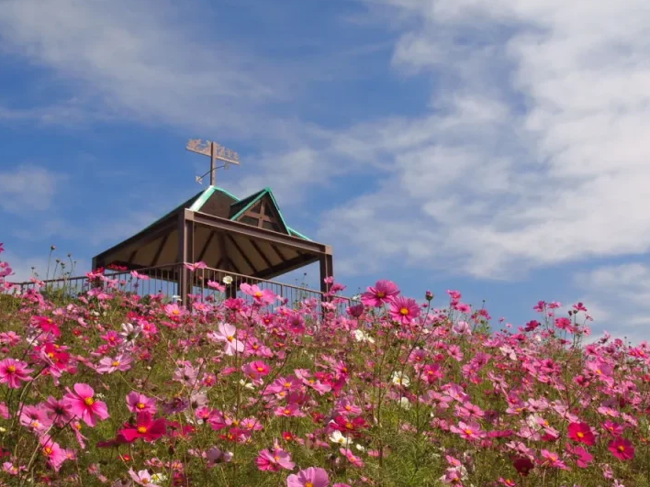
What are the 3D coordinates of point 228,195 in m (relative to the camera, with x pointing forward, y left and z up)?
(16.78, 2.46, 1.20)

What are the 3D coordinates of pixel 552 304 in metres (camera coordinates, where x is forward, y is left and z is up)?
(5.84, -2.09, -0.57)

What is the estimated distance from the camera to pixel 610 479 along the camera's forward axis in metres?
3.26

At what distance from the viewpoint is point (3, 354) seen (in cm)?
379

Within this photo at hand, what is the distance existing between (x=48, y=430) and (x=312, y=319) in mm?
5377

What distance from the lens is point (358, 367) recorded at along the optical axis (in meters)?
3.91

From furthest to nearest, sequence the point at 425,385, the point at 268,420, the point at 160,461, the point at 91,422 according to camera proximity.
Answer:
the point at 425,385
the point at 268,420
the point at 160,461
the point at 91,422

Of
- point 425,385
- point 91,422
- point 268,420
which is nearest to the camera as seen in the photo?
point 91,422

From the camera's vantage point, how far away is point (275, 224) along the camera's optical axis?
49.7ft

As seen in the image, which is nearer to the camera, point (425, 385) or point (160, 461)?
point (160, 461)

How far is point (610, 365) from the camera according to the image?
14.5 feet

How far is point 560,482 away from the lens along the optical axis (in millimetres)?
2947

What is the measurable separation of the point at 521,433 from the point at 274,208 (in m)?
12.6

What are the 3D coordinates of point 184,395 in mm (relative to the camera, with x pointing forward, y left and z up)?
(2535, 548, -596)

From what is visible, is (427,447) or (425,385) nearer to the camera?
(427,447)

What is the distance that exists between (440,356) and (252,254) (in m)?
11.9

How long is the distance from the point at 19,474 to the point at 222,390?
147cm

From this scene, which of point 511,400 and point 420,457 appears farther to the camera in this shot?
point 511,400

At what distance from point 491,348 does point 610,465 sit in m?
1.79

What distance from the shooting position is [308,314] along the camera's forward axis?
23.0 feet

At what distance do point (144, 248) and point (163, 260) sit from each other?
30.4 inches

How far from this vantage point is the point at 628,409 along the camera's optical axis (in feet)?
13.5

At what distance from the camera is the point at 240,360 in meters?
3.46
